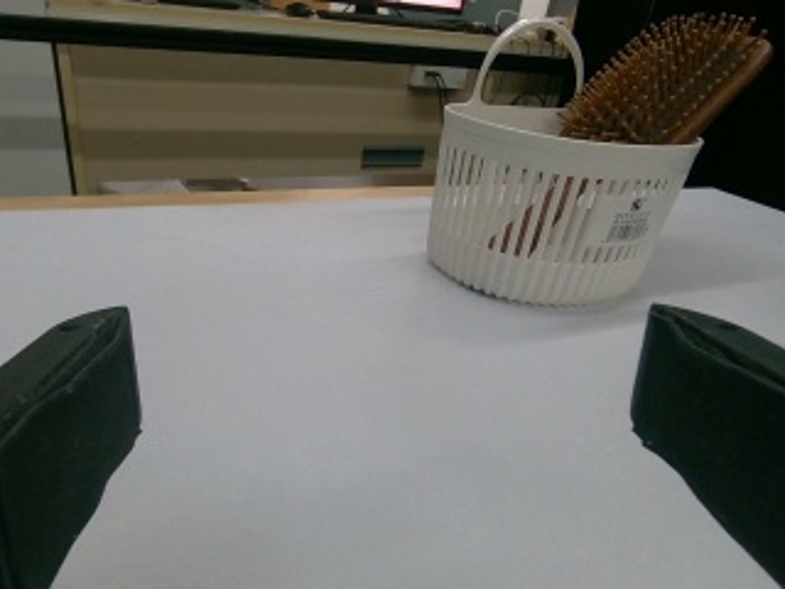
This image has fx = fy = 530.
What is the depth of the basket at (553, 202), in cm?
31.4
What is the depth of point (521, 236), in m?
0.304
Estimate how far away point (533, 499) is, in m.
0.190
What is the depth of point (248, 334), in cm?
27.1
